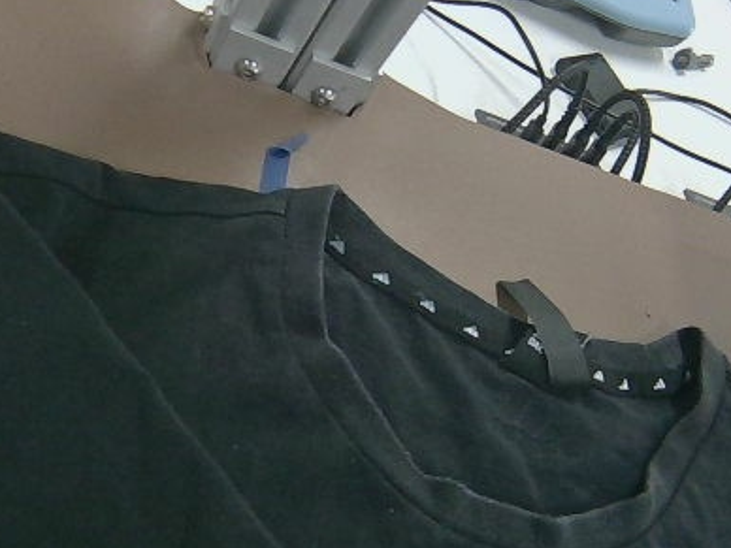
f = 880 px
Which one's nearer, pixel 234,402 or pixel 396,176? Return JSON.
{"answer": "pixel 234,402"}
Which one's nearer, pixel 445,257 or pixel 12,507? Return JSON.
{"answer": "pixel 12,507"}
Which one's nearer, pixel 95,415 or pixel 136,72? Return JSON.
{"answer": "pixel 95,415"}
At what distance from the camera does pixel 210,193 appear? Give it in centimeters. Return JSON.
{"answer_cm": 31}
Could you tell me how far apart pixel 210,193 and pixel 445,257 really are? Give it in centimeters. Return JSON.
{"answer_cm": 10}
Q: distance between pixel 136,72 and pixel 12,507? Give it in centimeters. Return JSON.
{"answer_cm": 17}
